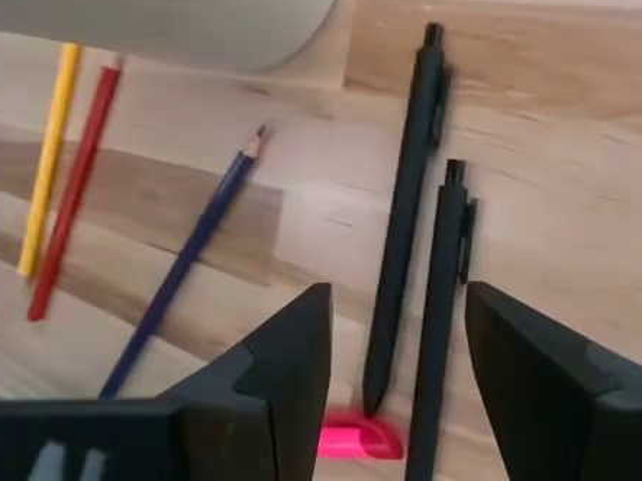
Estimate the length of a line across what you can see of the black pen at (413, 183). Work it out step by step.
Real size ≈ 14.5 cm
Edges: (375, 412), (440, 26)
Apparent size = √((440 - 375)² + (412 - 26)²) = 391 px
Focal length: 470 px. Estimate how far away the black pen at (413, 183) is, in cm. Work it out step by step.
Distance from the camera = focal length × real size / apparent size = 470 × 14.5 / 391 = 17.4 cm
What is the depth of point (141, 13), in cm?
13.3
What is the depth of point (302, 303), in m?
0.090
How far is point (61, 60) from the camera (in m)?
0.267
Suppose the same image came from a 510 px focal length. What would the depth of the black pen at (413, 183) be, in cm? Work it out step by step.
Distance from the camera = focal length × real size / apparent size = 510 × 14.5 / 391 = 18.9 cm
